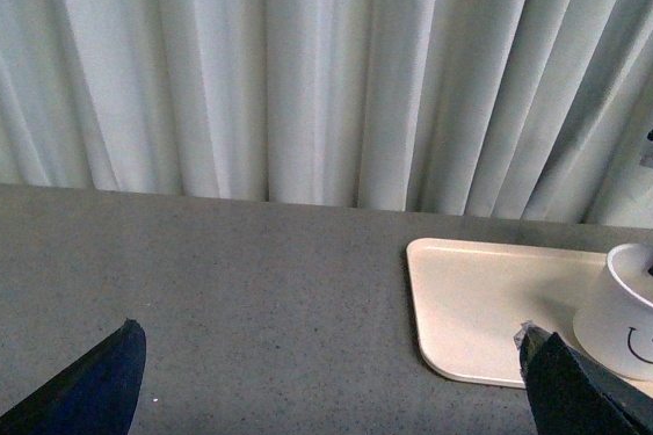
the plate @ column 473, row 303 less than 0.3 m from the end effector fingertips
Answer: No.
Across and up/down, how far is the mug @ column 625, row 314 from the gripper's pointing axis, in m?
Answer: Right by 0.258 m / down by 0.162 m.
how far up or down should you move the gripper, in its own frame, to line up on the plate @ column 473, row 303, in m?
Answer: Down by 0.231 m.
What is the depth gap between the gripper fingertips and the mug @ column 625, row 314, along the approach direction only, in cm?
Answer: 20.6 cm.
